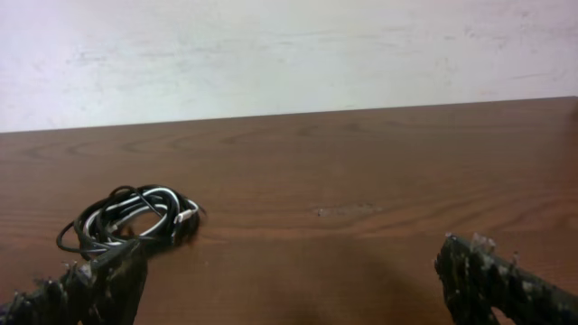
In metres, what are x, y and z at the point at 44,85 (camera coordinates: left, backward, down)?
(0.496, -0.596, -0.156)

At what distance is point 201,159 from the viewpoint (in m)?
0.48

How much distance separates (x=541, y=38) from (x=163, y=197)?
68.6 cm

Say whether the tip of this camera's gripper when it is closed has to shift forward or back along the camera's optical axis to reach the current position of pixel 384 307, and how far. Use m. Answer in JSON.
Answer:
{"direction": "forward", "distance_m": 0.151}

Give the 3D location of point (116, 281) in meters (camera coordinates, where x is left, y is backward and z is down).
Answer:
(0.044, -0.075, 0.031)

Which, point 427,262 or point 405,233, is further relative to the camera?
point 405,233

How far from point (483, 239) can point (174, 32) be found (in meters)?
0.57

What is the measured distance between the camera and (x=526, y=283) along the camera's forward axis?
6.9cm

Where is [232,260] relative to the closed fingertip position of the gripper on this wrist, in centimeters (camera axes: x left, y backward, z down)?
(5.5, -20.7, 6.7)

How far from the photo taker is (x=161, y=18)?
1.713 ft

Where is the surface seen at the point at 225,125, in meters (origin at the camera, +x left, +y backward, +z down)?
(0.121, -0.585, -0.070)

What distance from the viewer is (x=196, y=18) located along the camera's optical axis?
52.0cm

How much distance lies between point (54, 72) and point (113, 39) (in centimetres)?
15.4

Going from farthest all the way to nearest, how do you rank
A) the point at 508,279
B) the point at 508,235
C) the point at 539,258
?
1. the point at 508,235
2. the point at 539,258
3. the point at 508,279

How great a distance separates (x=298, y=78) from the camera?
0.57m

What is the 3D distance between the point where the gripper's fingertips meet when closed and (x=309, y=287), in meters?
0.19

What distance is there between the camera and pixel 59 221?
1.226ft

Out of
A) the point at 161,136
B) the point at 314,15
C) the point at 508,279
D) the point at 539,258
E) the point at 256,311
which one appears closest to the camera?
the point at 508,279

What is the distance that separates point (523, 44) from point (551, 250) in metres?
0.43

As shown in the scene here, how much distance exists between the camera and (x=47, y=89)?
0.60 metres

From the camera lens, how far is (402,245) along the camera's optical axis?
0.30m

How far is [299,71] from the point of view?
1.851 feet

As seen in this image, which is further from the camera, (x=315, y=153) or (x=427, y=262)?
(x=315, y=153)

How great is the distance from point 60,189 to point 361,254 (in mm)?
444

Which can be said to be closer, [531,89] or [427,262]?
[427,262]

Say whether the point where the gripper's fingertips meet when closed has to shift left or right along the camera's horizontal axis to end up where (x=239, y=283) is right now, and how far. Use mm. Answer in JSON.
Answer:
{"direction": "left", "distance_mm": 44}

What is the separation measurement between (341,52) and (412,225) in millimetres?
355
